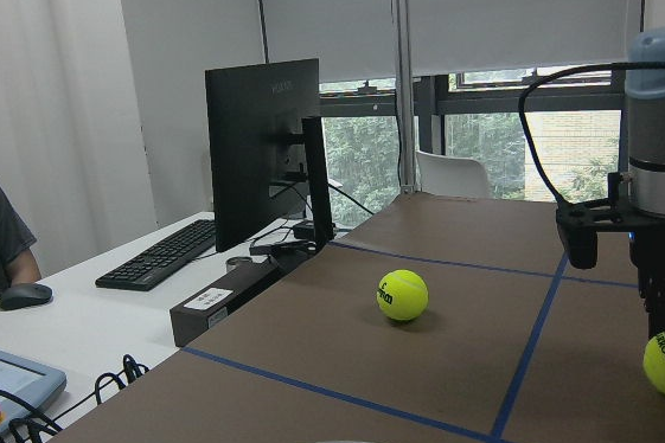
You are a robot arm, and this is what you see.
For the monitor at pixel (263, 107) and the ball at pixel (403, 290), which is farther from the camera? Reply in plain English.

Looking at the monitor at pixel (263, 107) and the ball at pixel (403, 290), the one further back is the monitor.

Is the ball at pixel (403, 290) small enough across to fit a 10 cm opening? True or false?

true

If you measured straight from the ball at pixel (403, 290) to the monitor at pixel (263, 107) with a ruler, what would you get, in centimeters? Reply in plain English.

The ball at pixel (403, 290) and the monitor at pixel (263, 107) are 49.9 cm apart.

